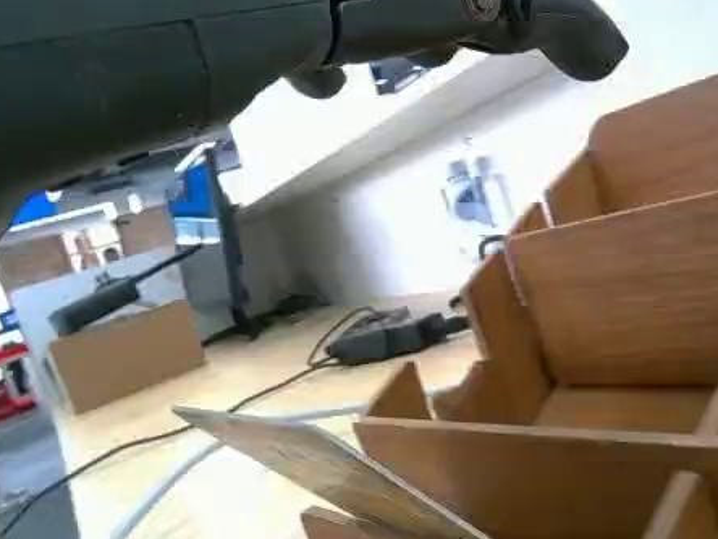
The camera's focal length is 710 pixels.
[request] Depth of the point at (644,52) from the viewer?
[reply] About 18.3 in
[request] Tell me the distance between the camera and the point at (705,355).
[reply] About 7.8 in
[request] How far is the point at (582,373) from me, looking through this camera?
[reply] About 9.1 in
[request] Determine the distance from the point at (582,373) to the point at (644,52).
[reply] About 12.6 in
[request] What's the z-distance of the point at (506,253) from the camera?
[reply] About 9.2 in
